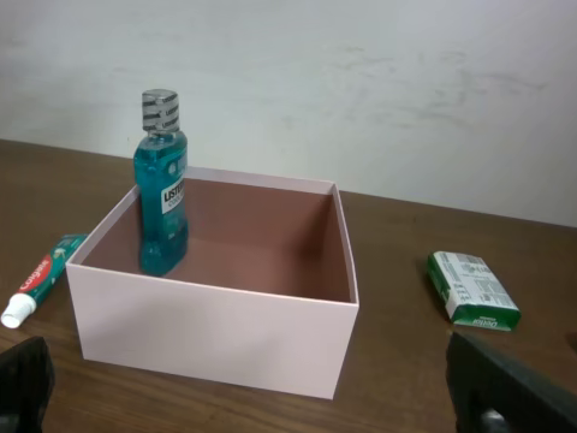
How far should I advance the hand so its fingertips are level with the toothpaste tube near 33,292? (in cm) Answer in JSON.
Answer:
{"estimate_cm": 20.6}
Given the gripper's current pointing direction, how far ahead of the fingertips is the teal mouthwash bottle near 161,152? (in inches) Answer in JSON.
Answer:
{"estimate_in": 9.9}
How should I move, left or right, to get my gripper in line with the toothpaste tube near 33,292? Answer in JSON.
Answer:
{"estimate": "left"}
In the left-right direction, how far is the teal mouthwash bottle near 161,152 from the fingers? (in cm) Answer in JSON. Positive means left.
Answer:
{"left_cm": 6.8}
